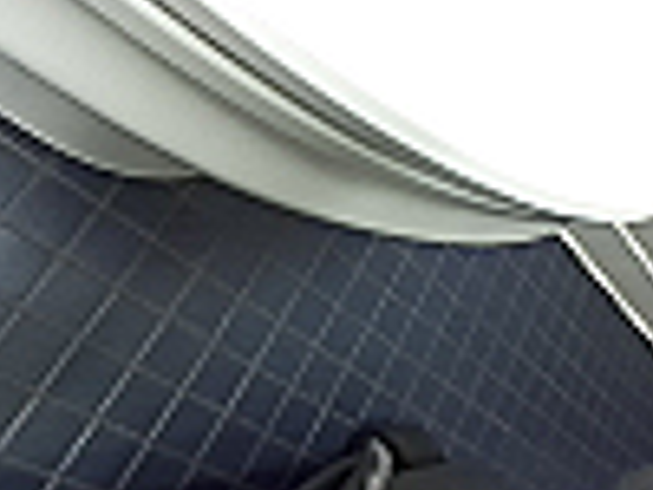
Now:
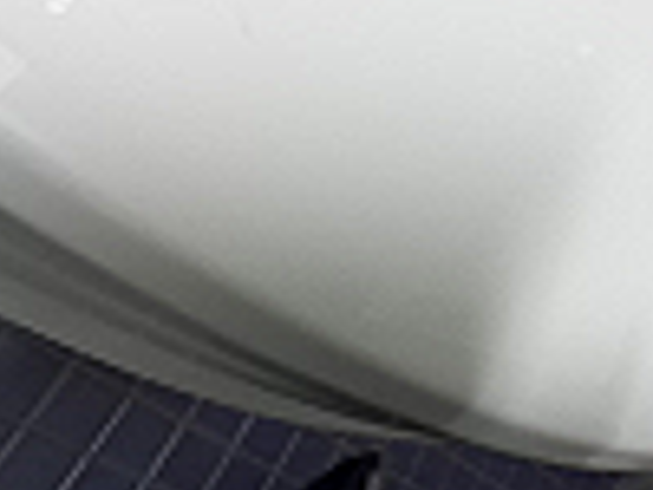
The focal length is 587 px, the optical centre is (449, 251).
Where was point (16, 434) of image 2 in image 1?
[13, 314]
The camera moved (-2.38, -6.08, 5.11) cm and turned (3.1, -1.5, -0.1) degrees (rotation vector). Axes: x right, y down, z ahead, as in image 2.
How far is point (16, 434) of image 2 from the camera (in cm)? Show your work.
Match in image 1: (13, 314)
Lens distortion: small
Without the rotation = (13, 314) rotated by (-3.1, 1.5, 0.1) degrees = (33, 344)
Disparity in y = 344 - 434 = -90 px
Pixels from centre = 344 - 251 = 93 px
Depth = (focal length * move down - pixels from centre * move ahead) / disparity = (587 * (-6.08) - 93 * 5.11) / (-90) = (-3568.96 - 475.23) / (-90) = -4044.19 / (-90) = 44.9 cm
